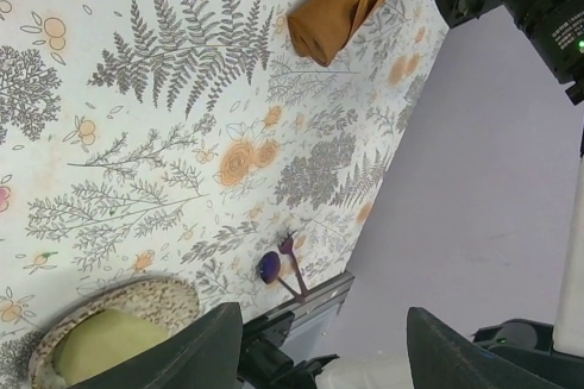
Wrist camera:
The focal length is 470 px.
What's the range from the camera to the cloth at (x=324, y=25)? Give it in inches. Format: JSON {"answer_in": 14.7}
